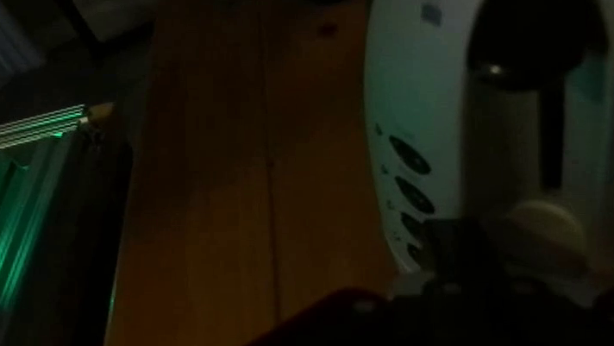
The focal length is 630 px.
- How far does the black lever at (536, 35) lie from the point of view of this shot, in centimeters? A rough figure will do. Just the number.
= 11
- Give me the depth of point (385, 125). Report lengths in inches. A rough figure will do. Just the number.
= 7
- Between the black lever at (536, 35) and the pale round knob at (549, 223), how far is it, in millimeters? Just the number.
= 68
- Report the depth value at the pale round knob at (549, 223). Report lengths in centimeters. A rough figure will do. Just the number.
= 16
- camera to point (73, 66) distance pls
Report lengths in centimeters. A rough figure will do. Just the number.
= 219
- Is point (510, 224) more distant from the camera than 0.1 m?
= yes
